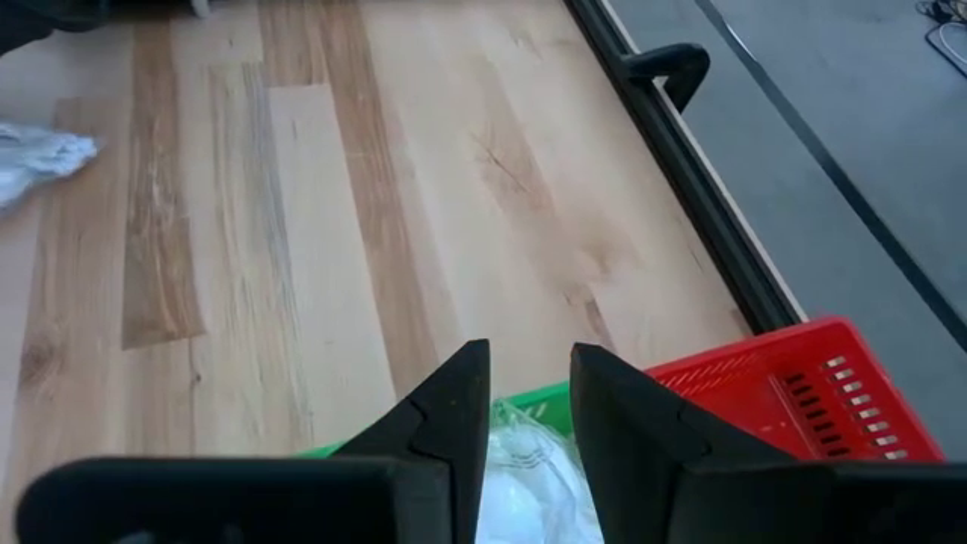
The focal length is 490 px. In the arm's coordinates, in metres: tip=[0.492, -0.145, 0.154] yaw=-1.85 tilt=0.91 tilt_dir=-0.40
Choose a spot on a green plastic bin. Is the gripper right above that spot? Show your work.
Green plastic bin: at (541, 402)
Spot straight below the gripper: (458, 478)
Offset right in the image ≈ 0.031 m
Offset up in the image ≈ 0.023 m
Image right, in the arm's axes = (cos(yaw), sin(yaw)) = (cos(-1.85), sin(-1.85)) = (-0.276, -0.961)
Image up, in the arm's axes = (-sin(yaw), cos(yaw)) = (0.961, -0.276)
Move = offset right × image right + offset up × image up = 0.031 × (-0.276, -0.961) + 0.023 × (0.961, -0.276) = (0.014, -0.036) m
Target = tip + move = (0.492, -0.145) + (0.014, -0.036) = (0.506, -0.181) m
Length of the move = √(0.014² + (-0.036)²) = 0.039 m
Lined up (within 0.02 m)? 0.039 ≥ 0.02, so no
